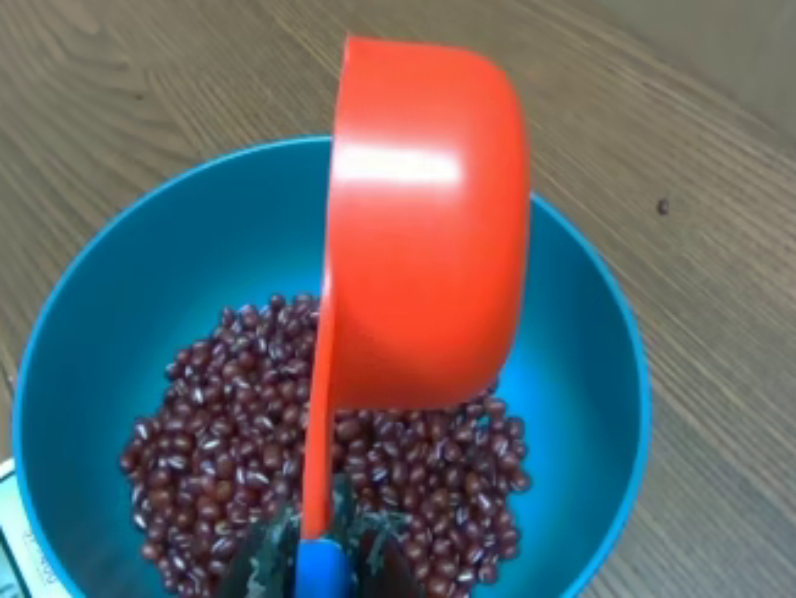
How far forward along the gripper's pointing direction does the blue bowl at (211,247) sit relative to the gripper's fingertips?
roughly 18.0 centimetres
Is it a move to the right to line the TCP up with the blue bowl? (Y/N)
N
